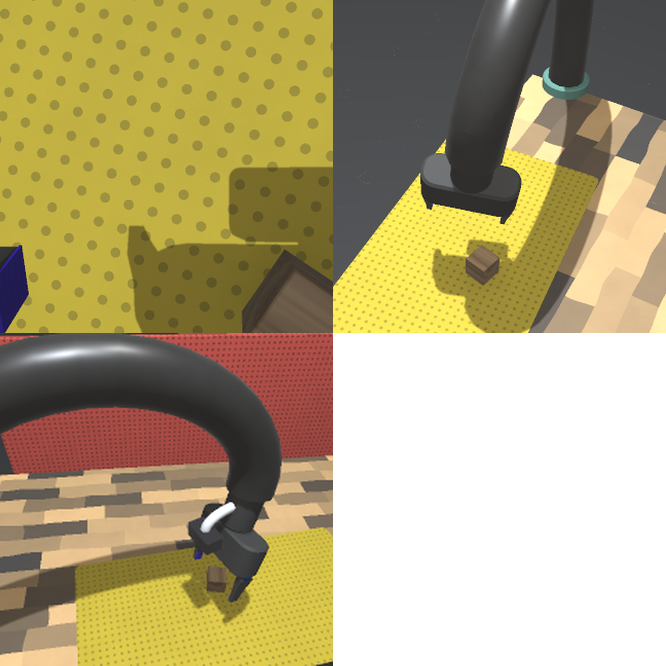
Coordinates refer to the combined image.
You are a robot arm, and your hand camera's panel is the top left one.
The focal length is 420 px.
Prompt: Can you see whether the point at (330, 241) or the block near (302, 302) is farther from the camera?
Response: The point at (330, 241)

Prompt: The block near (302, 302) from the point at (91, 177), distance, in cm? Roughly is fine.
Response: 10 centimeters

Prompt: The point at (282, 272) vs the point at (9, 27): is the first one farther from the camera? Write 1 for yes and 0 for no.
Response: 0

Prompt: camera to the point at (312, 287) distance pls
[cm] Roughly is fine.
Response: 15 centimeters

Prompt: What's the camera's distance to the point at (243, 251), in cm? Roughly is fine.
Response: 18 centimeters

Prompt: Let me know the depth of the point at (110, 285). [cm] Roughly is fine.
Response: 19 centimeters

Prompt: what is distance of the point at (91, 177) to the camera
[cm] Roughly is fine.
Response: 19 centimeters

